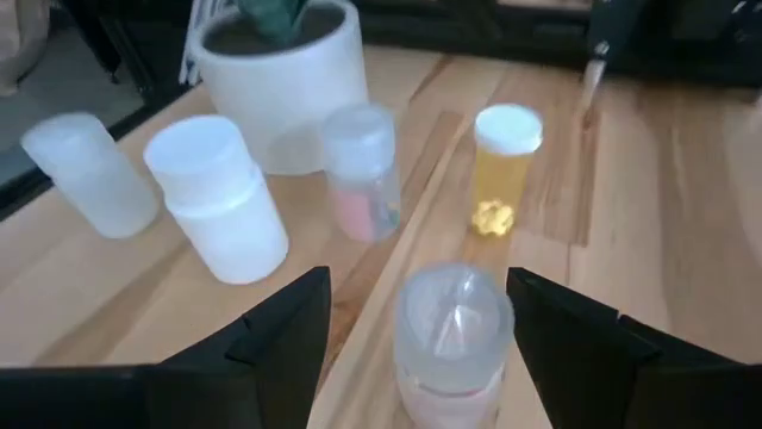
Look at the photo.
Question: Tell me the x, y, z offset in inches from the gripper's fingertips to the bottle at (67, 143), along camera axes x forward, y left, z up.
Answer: [2.5, 6.2, 2.0]

